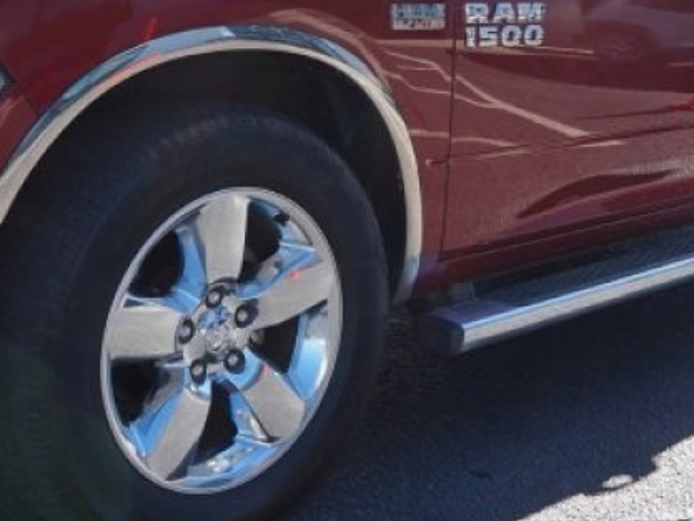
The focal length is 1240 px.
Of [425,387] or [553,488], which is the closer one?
[553,488]

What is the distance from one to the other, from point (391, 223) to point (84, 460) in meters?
0.94

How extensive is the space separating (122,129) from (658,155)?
1657mm

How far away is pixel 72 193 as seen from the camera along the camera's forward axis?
81.8 inches

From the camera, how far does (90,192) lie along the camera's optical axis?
82.1 inches

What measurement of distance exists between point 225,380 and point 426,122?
2.26 ft

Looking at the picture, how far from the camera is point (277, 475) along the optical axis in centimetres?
252

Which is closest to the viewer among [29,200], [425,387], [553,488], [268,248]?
[29,200]

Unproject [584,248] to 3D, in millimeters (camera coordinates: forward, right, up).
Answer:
(3278, 608, 34)

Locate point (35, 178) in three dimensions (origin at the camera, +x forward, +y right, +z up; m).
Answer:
(2.11, -0.54, 0.14)

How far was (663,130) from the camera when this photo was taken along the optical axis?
10.8 feet

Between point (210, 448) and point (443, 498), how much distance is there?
2.02 ft

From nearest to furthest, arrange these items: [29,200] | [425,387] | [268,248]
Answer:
[29,200] → [268,248] → [425,387]

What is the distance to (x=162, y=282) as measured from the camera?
7.68 feet

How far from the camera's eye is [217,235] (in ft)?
7.61

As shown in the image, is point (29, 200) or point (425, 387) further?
point (425, 387)

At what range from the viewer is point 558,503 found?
286 cm

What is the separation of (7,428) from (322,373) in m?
0.69

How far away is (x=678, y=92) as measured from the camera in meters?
3.28

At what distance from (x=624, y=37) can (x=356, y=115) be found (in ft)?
2.67

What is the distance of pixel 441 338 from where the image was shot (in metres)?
2.73

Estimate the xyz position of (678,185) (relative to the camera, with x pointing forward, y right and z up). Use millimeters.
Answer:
(3469, 895, 209)

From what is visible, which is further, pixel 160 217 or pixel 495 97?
pixel 495 97
